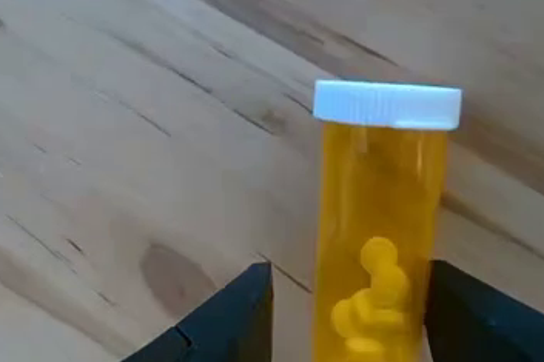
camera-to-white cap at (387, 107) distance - 3.4 inches
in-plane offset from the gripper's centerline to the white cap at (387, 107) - Right 0.1 inches / up 1.6 inches
